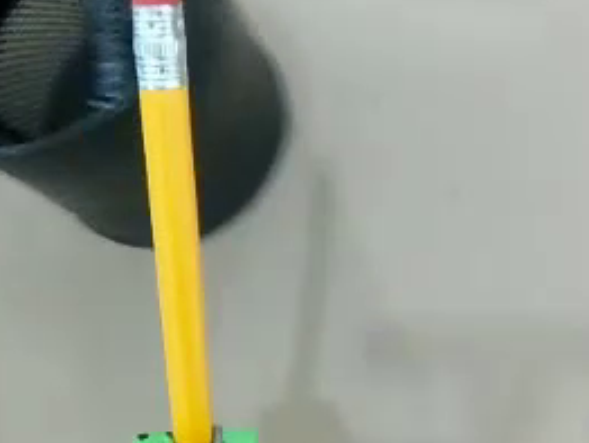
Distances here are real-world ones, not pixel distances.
The distance separating point [259, 288] and point [520, 183] is roughly 3.3 inches.
The camera sees point [75, 48] at a depth of 9.6 inches.
Looking through the camera, point [358, 246] is about 9.4 inches away.
The z-distance from the camera to point [493, 187] is 9.3 inches.
As far as I can tell, point [520, 183] is 9.3 inches from the camera.
Point [259, 288] appears at a camera distance of 9.4 inches.
Seen from the camera, point [473, 55] lies at a depth of 9.7 inches.
